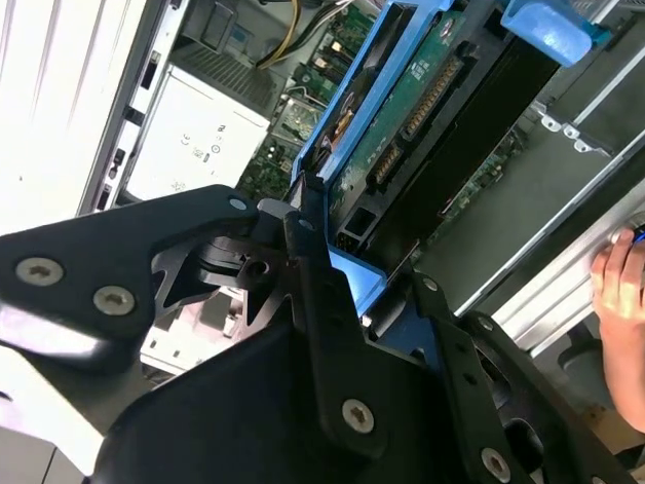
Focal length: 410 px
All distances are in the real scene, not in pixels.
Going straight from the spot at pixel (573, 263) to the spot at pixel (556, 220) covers 11.1 inches.
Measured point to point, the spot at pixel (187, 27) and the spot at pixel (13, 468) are 54.4 inches apart.
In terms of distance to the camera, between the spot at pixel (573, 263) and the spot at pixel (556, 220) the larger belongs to the spot at pixel (573, 263).
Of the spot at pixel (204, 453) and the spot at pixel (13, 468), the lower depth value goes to the spot at pixel (204, 453).
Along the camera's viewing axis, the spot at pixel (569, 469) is 3.2 inches out.
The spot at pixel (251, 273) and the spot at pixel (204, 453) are 2.2 inches apart.
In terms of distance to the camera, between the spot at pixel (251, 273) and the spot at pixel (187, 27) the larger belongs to the spot at pixel (187, 27).
